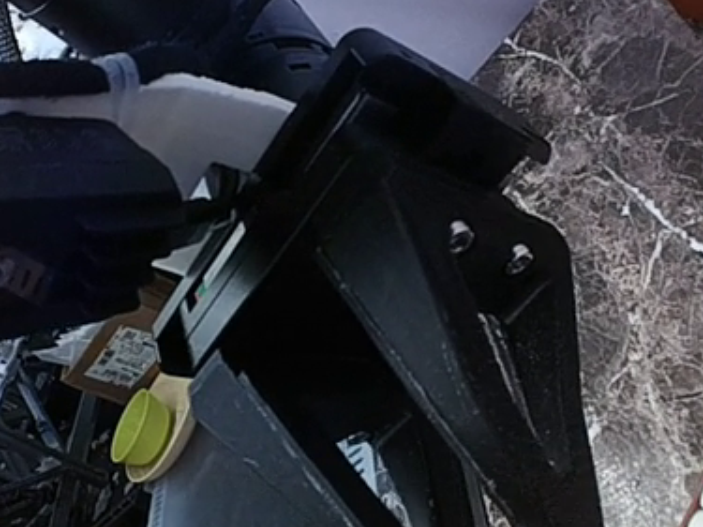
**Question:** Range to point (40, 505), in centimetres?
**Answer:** 312.3 cm

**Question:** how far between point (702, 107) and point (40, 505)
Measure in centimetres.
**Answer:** 366.8 cm

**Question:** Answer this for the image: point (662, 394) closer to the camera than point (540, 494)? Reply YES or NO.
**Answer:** NO

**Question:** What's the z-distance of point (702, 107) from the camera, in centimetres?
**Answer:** 38.3 cm

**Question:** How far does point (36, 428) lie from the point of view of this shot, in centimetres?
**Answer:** 340.1 cm

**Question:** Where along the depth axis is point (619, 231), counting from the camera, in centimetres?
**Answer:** 40.3 cm

